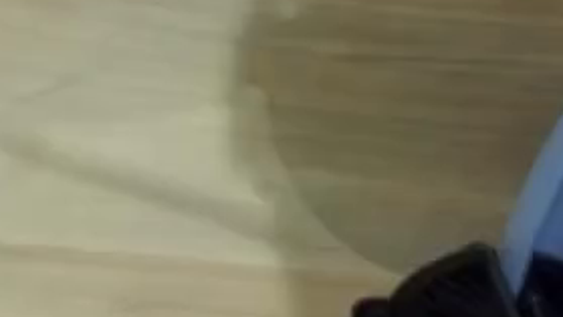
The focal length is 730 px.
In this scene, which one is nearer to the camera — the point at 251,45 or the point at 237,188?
the point at 251,45

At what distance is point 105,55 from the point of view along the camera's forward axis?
0.264m

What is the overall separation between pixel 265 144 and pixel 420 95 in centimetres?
6.1

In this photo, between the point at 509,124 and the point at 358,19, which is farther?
the point at 509,124

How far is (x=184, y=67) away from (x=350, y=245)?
98mm

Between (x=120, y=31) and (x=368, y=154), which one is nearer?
(x=120, y=31)

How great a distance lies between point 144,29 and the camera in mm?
261

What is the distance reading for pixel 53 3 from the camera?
0.838ft

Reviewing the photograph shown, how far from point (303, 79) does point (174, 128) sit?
0.051 metres

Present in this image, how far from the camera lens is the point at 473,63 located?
27.4cm

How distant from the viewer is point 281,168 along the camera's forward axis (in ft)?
0.937

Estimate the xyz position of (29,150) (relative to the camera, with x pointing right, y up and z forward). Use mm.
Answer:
(-91, 2, 276)

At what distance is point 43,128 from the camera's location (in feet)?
0.897

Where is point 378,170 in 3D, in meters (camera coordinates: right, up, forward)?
(0.038, -0.005, 0.289)

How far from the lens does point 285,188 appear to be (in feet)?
0.950

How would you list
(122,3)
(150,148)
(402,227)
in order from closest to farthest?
(122,3) → (150,148) → (402,227)

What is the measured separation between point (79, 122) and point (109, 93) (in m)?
0.016

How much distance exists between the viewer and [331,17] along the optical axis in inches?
10.37

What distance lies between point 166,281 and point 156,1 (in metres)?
0.113

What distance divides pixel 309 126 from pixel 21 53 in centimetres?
10.3

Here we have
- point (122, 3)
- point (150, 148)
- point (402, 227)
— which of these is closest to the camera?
point (122, 3)

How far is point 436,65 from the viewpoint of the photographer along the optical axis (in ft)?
0.896

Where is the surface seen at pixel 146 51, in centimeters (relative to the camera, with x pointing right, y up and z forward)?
(-4.7, 3.7, 26.4)
